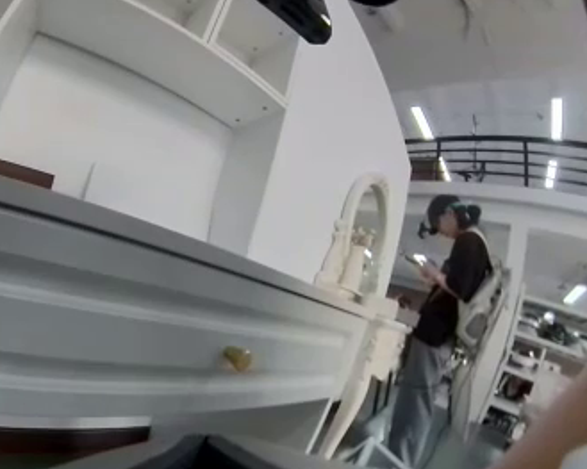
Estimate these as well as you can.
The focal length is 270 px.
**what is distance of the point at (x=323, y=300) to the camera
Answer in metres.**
About 0.352 metres.

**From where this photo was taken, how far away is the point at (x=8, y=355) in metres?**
About 0.094 metres.

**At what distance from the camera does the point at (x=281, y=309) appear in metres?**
About 0.291 metres.

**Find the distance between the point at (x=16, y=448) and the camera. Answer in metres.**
About 0.342 metres.

